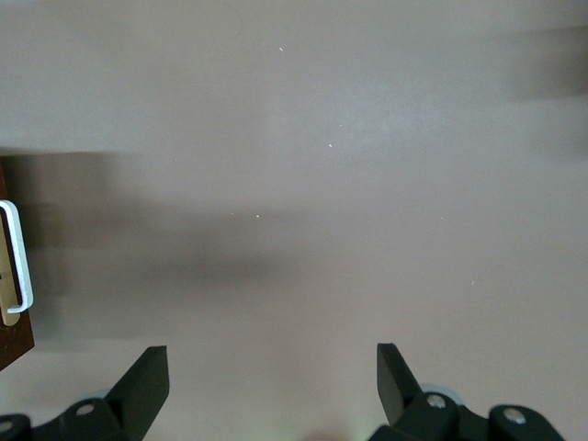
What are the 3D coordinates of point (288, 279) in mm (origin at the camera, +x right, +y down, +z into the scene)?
(-13, 104, 640)

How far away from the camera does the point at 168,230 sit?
25.13 inches

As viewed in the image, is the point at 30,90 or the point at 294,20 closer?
the point at 294,20

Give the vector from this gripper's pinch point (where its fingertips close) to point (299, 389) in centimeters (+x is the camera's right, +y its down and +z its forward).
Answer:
(1.8, 26.1, 51.5)

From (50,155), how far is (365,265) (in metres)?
0.593

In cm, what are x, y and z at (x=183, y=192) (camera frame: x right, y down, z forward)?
(-19.8, -5.2, 62.4)

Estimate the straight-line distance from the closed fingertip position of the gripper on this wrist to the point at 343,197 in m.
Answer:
0.463

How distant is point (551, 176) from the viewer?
1.886 ft

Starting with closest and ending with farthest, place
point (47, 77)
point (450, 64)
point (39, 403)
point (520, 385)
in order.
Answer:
1. point (450, 64)
2. point (47, 77)
3. point (520, 385)
4. point (39, 403)

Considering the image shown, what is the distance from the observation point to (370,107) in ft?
1.893

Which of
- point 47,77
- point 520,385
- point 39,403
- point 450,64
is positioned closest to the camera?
point 450,64

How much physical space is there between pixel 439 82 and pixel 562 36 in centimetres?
18.8

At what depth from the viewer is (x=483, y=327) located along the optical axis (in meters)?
0.631

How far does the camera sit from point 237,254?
2.092ft

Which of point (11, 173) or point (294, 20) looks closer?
point (294, 20)

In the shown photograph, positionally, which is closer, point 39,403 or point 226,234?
point 226,234

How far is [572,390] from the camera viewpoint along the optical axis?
0.641 meters

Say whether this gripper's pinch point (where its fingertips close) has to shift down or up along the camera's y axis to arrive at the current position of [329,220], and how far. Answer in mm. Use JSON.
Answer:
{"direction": "up", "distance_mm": 61}

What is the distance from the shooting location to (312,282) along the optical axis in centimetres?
63.8

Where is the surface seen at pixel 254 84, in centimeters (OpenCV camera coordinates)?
(-6.9, -22.5, 58.3)

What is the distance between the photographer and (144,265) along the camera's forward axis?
654 mm

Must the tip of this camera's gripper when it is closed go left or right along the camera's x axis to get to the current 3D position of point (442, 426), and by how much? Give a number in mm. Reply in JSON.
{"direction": "right", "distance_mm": 50}

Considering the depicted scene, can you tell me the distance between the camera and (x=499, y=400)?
2.150ft

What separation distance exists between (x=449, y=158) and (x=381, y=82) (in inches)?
6.57

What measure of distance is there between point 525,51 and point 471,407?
62.3cm

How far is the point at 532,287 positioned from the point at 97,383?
2.764ft

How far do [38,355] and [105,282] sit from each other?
22.3 centimetres
